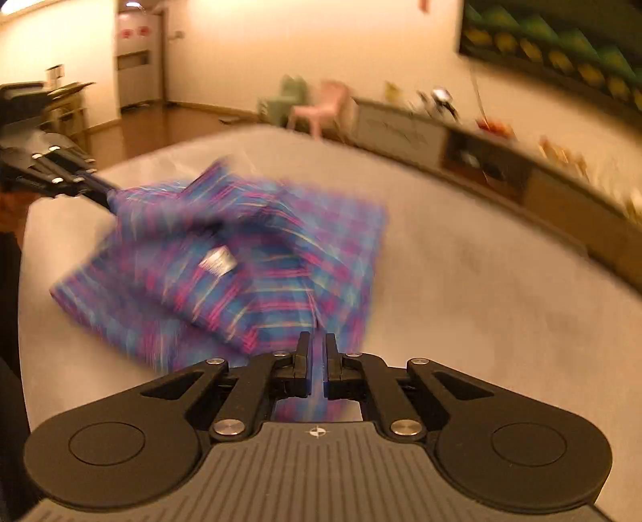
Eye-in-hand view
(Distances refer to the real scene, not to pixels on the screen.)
Question: Measure the straight-line distance from pixel x=269, y=122 to pixel x=408, y=106.
Answer: 1.16 meters

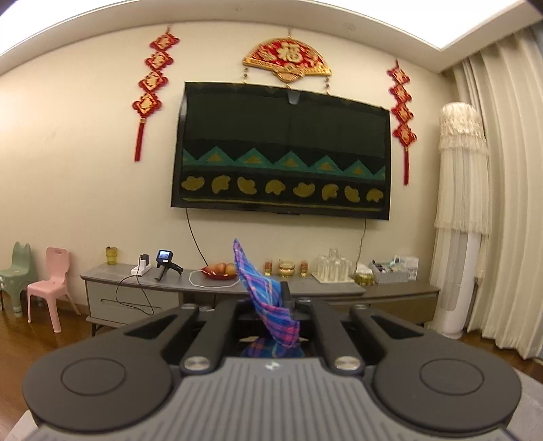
Question: Measure the straight-line distance from pixel x=368, y=117 to pixel x=427, y=290.
Answer: 1.14 meters

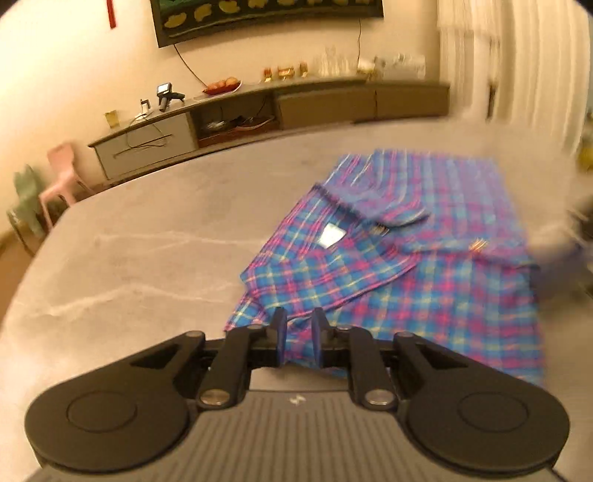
Question: Measure the straight-line distance from pixel x=257, y=185 to pixel x=426, y=407.
Answer: 0.33 meters

